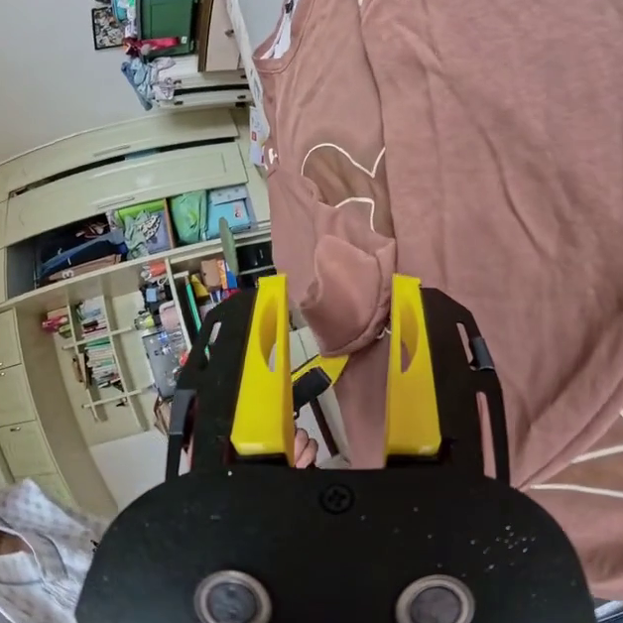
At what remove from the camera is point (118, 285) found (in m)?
2.248

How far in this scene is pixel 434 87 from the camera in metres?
0.151

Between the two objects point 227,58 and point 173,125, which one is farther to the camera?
point 173,125

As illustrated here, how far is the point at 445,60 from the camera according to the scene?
132mm

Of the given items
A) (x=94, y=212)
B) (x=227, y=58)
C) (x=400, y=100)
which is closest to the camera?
(x=400, y=100)

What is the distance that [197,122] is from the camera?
2.173 metres

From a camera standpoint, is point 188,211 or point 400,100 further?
point 188,211

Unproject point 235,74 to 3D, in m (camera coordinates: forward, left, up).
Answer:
(1.425, 0.551, 1.522)

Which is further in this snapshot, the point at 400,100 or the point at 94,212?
the point at 94,212

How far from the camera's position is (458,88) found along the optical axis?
0.134 meters

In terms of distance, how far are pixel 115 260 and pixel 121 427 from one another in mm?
1634

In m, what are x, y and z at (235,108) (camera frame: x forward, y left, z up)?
(2.296, 0.804, 1.954)

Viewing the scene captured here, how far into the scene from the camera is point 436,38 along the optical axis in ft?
0.423

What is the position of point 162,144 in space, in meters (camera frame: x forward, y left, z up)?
(2.080, 1.383, 1.442)

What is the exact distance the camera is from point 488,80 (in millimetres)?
114

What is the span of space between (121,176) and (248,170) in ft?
3.802

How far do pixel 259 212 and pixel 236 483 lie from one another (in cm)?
251.4

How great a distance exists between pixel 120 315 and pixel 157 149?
5.210 feet

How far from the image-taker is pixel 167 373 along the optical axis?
231.1 centimetres

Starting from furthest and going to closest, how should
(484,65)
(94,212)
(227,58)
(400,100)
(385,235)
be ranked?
(94,212)
(227,58)
(385,235)
(400,100)
(484,65)

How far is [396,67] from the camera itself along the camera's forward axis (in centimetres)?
17.2

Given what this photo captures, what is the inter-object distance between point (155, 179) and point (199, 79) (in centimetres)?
100.5

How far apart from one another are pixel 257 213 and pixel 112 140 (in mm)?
1576
